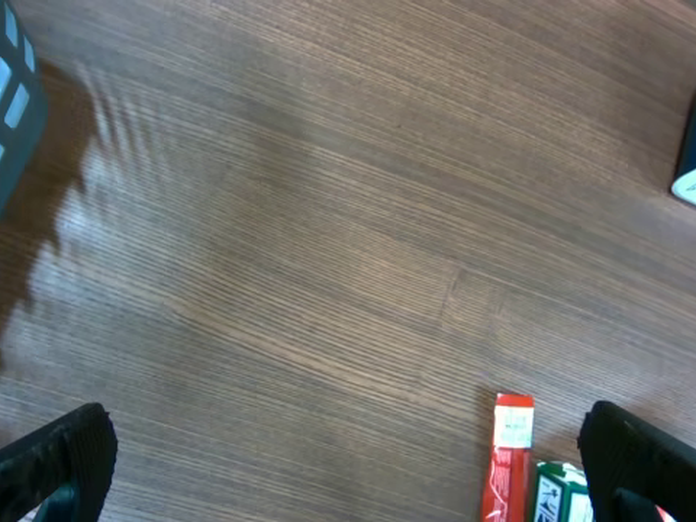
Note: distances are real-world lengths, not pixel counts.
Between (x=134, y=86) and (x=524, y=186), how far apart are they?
27.0 centimetres

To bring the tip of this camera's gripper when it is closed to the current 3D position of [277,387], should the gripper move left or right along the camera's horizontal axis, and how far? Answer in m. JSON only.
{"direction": "left", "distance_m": 0.043}

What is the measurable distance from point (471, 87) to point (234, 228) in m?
0.196

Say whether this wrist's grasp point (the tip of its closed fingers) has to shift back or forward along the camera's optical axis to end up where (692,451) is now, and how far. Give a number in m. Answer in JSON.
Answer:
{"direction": "back", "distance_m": 0.024}

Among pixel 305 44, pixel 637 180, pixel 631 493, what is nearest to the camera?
pixel 631 493

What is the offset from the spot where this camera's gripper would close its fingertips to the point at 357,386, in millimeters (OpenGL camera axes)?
(6, -45, -201)

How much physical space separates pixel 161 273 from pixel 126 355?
0.052 meters

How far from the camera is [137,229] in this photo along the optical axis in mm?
286

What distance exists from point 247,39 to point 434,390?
26.2 cm

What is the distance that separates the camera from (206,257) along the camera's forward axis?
0.291 meters

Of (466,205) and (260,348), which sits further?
(466,205)

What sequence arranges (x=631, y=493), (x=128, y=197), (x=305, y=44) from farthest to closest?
(x=305, y=44), (x=128, y=197), (x=631, y=493)

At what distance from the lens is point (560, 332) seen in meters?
0.324

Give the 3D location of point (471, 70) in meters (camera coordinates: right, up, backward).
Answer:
(0.090, 0.138, -0.340)

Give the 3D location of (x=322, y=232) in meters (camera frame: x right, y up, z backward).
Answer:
(-0.016, 0.018, -0.305)

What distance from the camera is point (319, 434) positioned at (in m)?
0.288

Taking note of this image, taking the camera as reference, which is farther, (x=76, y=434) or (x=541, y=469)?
(x=541, y=469)

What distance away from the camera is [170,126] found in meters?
0.297

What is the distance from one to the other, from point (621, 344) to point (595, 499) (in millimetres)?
282

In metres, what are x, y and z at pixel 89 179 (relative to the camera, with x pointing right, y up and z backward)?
(-0.157, 0.050, -0.285)

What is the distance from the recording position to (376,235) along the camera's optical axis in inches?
12.24

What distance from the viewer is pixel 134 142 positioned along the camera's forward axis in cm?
29.3

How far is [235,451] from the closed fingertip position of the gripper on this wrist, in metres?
0.210

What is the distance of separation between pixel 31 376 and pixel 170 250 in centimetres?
10.4

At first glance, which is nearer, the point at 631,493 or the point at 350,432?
the point at 631,493

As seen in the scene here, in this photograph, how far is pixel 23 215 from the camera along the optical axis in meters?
0.277

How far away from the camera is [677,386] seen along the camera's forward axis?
0.335 meters
